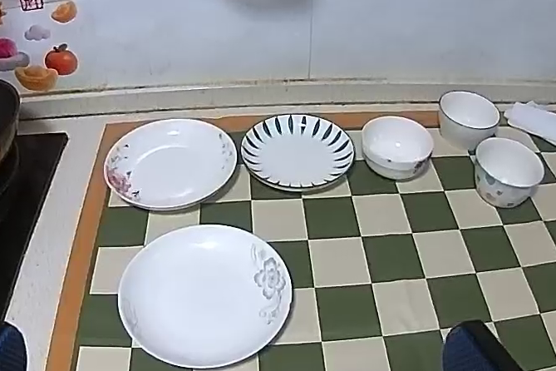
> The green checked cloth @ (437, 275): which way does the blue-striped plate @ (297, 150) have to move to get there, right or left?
right
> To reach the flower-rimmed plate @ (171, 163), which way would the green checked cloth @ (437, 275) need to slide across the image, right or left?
left
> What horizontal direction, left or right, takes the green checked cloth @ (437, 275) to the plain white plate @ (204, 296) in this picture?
left
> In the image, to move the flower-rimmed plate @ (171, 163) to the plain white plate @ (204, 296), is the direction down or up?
down
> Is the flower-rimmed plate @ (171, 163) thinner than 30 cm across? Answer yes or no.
yes
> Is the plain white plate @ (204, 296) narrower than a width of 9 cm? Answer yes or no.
no
